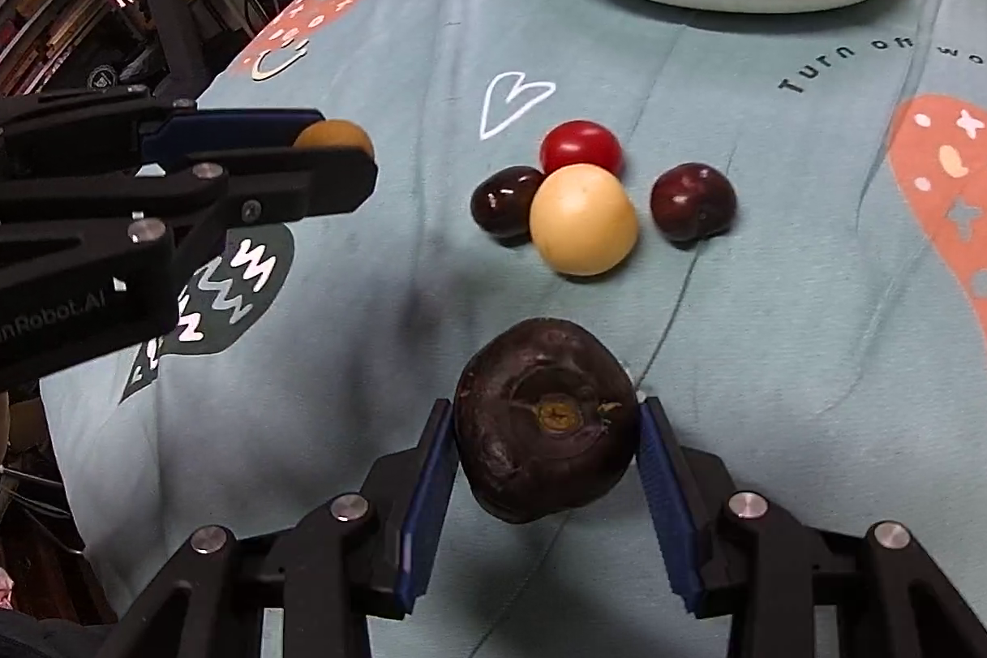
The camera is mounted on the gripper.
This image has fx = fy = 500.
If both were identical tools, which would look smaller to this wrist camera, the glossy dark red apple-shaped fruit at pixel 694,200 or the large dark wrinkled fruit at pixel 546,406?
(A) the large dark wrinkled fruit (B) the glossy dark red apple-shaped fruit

B

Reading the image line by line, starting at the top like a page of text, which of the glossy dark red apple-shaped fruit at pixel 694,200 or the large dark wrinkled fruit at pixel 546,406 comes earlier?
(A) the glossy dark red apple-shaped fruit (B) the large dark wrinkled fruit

A

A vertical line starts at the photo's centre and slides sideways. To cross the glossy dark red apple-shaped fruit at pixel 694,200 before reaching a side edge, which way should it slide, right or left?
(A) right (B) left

A

